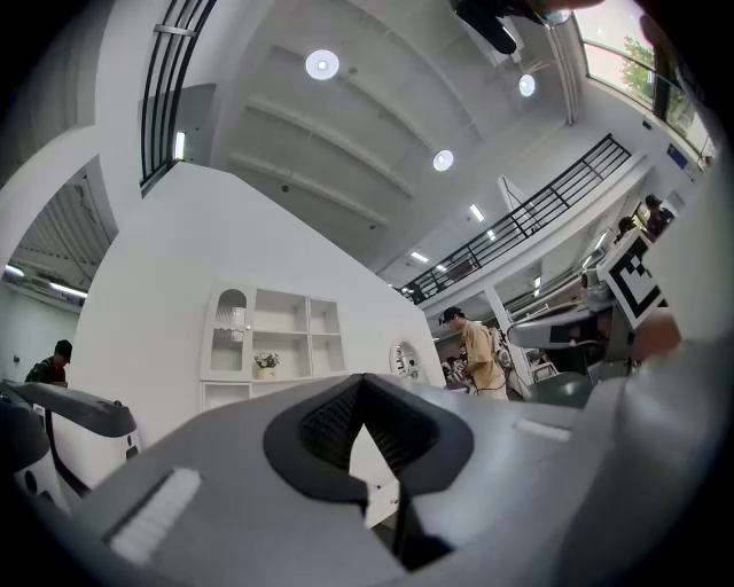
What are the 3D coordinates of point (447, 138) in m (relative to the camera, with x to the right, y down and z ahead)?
(2.352, -4.227, 3.560)

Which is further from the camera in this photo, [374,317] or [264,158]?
[264,158]

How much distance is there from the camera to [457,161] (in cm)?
408.5

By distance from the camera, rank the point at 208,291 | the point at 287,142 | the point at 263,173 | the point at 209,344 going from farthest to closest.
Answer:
the point at 263,173 → the point at 287,142 → the point at 208,291 → the point at 209,344

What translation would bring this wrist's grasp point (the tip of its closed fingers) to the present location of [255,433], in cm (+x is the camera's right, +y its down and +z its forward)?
(-4.7, -0.1, -6.4)

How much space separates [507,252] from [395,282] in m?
4.44

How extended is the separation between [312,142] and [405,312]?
468.1 cm

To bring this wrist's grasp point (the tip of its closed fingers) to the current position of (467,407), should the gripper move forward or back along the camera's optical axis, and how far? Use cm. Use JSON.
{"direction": "back", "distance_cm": 4.8}

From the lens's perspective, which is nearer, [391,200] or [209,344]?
[209,344]

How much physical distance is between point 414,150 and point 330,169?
244.1cm

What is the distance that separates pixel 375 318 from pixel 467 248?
13.051 ft

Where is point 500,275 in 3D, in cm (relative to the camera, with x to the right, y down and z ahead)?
(326.3, -36.2, 345.8)

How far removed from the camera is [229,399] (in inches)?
33.32

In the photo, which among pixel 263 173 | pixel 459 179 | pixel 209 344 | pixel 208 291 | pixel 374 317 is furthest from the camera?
pixel 459 179

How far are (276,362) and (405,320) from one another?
1.89 metres

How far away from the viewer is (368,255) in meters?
6.75

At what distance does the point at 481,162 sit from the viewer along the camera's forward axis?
3990 millimetres

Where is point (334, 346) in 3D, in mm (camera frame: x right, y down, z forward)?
(-240, 477, 1427)

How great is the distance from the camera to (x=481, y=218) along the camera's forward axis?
18.368 ft

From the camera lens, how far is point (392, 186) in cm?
492.4

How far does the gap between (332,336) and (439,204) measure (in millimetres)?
6093

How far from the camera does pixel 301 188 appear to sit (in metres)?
4.49

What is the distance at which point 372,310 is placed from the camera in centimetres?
214.6

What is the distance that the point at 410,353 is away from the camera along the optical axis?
2.17 meters

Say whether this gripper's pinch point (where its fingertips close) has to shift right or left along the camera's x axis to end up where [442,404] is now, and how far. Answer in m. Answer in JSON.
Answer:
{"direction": "right", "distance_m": 0.029}

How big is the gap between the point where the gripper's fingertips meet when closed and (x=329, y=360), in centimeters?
147.5

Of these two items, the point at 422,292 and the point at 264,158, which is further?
the point at 422,292
